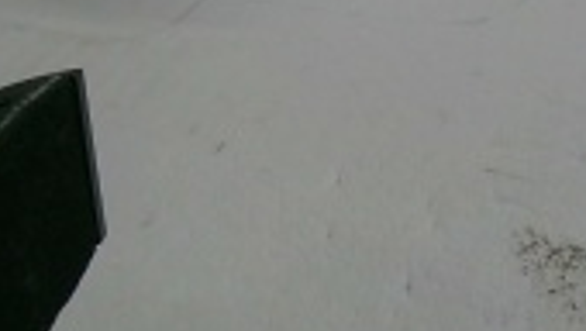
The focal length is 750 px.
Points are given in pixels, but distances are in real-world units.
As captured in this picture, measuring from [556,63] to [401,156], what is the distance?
0.062 m

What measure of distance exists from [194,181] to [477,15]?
114mm

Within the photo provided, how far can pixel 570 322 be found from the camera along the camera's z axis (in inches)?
6.82

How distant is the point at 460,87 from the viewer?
0.236 meters

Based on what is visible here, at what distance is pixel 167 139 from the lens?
0.249 meters

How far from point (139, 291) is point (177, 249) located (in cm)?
1.5

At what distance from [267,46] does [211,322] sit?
112mm

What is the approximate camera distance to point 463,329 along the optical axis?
7.05 inches

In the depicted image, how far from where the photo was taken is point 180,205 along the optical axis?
227 millimetres

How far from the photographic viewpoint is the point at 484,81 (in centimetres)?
23.5

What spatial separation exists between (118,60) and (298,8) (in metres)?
0.070

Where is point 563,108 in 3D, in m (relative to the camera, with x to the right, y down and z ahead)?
(0.082, -0.017, 0.219)

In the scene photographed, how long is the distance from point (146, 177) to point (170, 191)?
0.011 m

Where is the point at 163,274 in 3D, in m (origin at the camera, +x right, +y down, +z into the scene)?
(-0.034, 0.028, 0.211)

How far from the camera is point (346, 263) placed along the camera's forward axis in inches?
7.85

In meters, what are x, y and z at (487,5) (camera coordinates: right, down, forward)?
(0.071, -0.058, 0.262)

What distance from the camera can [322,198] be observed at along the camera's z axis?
0.711 ft

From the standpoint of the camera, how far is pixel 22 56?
0.994ft
